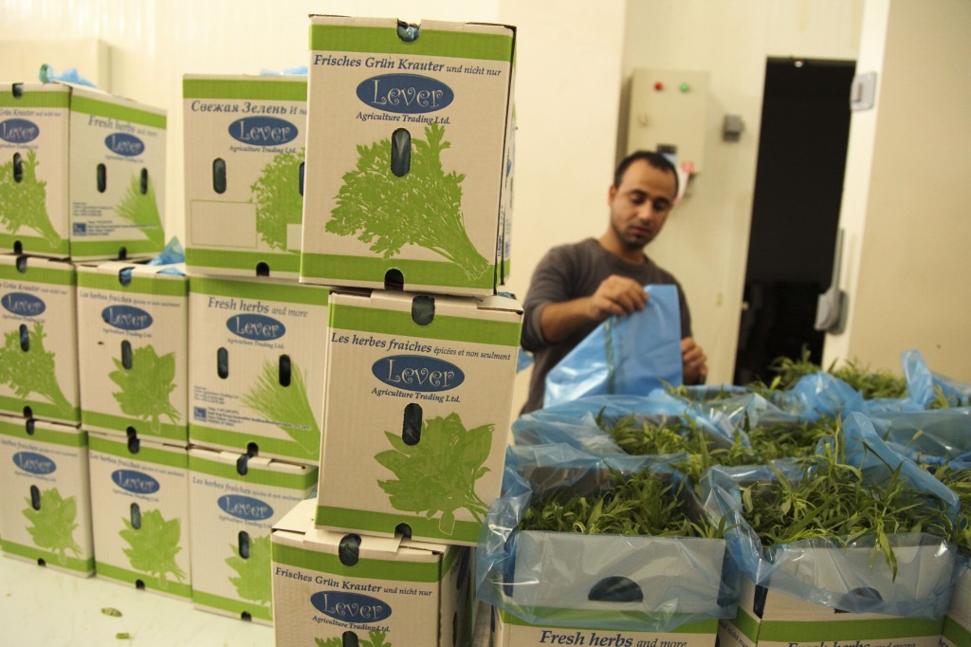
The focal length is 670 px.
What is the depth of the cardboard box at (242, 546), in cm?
126.2
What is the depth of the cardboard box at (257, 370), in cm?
121.9
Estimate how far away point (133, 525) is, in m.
1.35
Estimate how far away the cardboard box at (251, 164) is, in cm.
118.5
